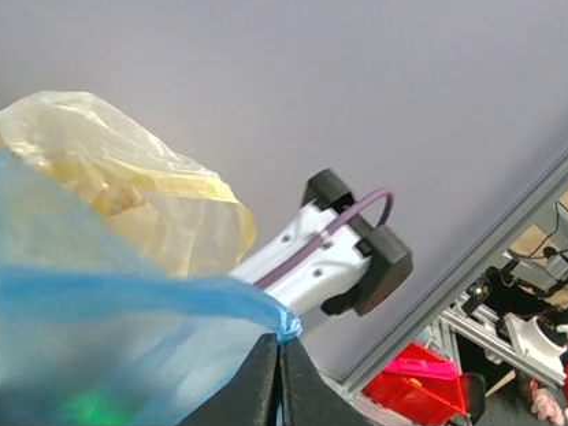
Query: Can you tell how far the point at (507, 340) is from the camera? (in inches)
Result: 57.8
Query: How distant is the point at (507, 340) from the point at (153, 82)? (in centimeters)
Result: 110.7
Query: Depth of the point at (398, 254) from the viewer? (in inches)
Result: 17.1
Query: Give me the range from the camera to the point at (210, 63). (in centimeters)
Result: 80.1
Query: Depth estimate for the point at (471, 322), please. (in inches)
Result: 56.2
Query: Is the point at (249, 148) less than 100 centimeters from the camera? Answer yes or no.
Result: Yes.
